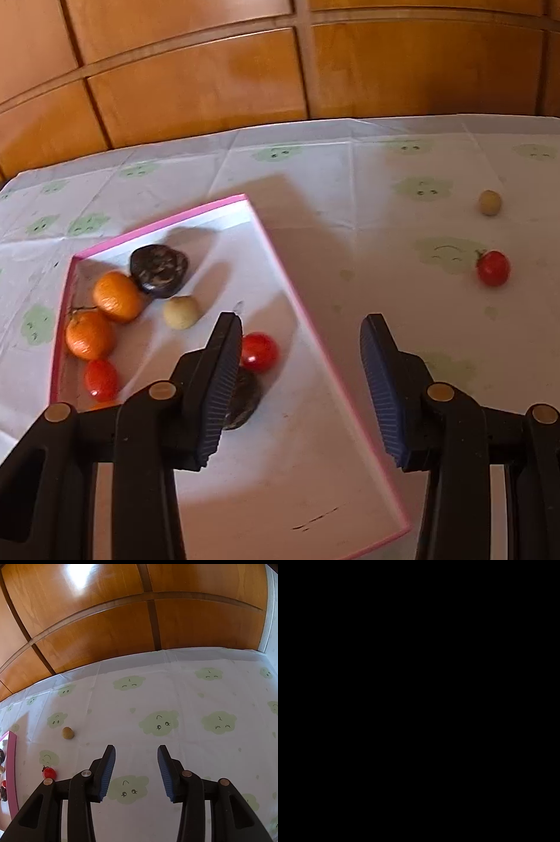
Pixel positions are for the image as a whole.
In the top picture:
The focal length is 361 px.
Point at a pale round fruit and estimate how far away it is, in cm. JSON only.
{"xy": [180, 311], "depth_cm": 24.6}
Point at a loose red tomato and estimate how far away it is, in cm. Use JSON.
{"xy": [493, 267], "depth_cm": 24.8}
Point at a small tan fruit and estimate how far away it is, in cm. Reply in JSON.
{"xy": [490, 201], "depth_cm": 31.5}
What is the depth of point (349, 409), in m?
0.170
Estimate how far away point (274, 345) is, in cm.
22.0
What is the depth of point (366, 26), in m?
0.451
